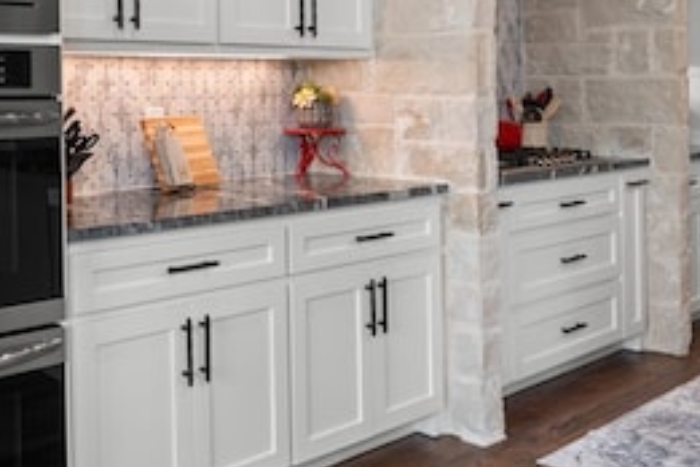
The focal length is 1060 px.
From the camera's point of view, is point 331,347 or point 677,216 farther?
point 677,216

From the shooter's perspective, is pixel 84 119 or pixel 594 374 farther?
pixel 594 374

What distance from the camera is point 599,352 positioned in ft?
15.8

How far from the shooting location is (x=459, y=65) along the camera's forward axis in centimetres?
373

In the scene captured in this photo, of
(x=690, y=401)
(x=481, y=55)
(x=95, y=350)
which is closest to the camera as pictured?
(x=95, y=350)

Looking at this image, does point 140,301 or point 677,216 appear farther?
point 677,216

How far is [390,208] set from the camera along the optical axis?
360cm

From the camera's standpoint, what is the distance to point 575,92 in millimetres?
5237

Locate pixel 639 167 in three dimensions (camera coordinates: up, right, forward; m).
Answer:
(0.30, 1.22, 4.90)

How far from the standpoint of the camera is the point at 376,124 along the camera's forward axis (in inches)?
157

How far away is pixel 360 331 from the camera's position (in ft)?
11.6

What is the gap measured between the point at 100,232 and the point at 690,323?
3437 millimetres

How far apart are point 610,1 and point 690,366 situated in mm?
1625

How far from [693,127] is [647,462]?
2894mm

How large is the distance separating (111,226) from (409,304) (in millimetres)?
1362

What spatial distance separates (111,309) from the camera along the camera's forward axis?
2706 millimetres

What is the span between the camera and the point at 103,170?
136 inches

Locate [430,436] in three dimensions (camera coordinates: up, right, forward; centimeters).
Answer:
(-69, 26, 391)

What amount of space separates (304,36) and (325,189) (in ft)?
1.74

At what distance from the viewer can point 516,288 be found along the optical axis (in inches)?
165

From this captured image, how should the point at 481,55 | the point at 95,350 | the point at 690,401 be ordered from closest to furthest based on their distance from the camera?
the point at 95,350 → the point at 481,55 → the point at 690,401

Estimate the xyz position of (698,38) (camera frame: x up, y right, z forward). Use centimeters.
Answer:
(106, 183, 604)

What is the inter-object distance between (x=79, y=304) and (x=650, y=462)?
2.03 meters
